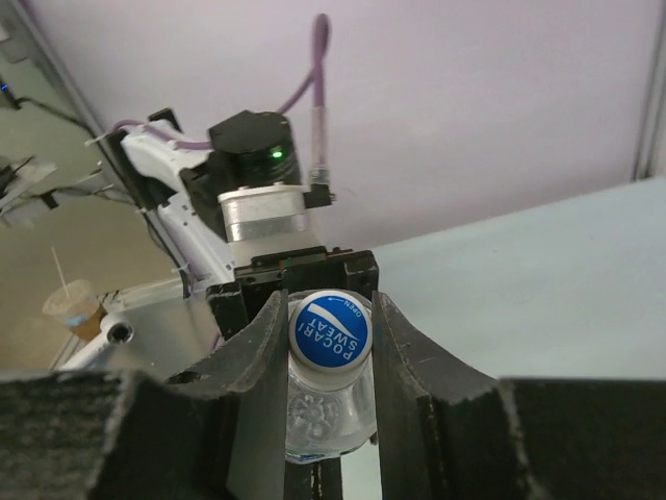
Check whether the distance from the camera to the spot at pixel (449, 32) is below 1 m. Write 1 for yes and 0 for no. 1
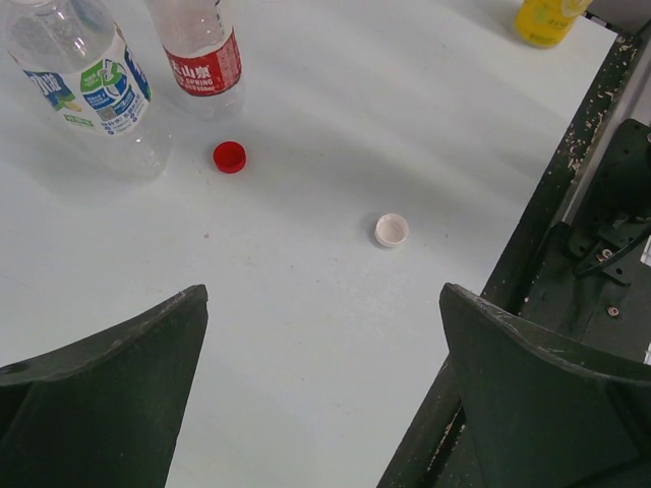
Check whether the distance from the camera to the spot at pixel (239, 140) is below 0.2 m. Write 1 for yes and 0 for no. 0
